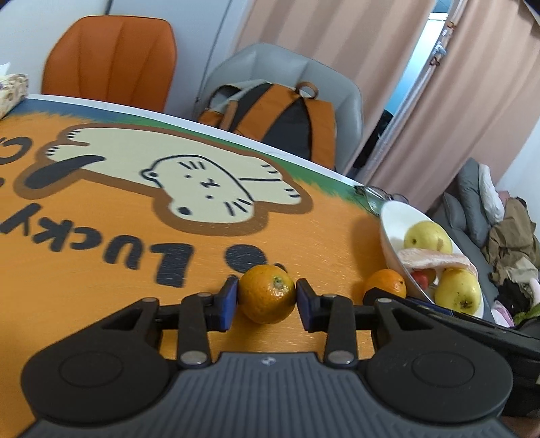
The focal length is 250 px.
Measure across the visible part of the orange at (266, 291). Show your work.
Real span ≈ 3.5 cm
Opposite edges: (266, 264), (266, 323)
Span in the image = 323 - 264 = 59 px
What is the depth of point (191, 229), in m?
0.20
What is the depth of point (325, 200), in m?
0.32
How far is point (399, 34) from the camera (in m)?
0.96
